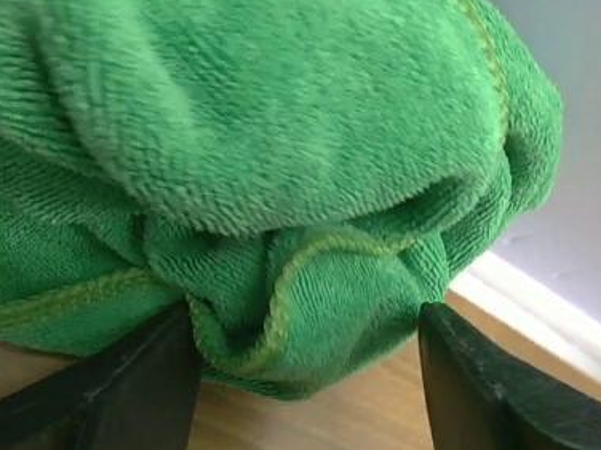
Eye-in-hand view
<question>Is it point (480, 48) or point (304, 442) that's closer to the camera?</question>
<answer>point (480, 48)</answer>
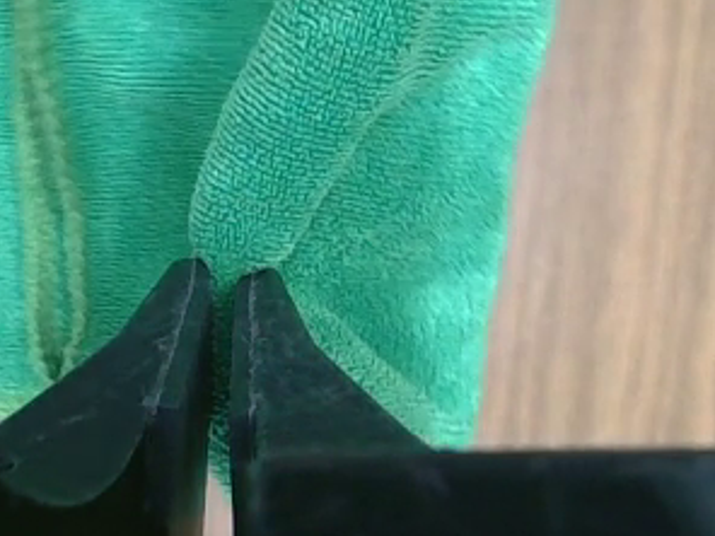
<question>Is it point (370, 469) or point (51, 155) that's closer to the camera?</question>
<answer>point (370, 469)</answer>
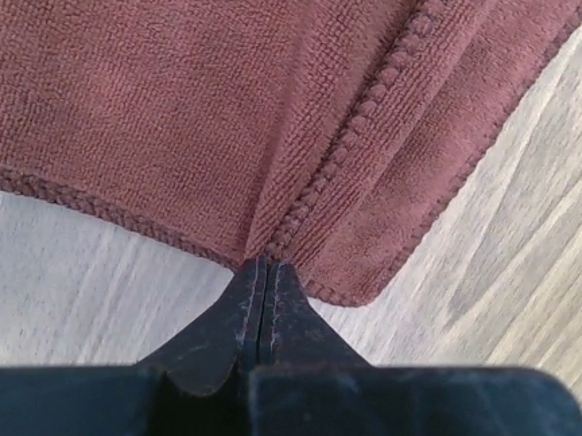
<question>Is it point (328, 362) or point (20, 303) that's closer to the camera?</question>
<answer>point (328, 362)</answer>
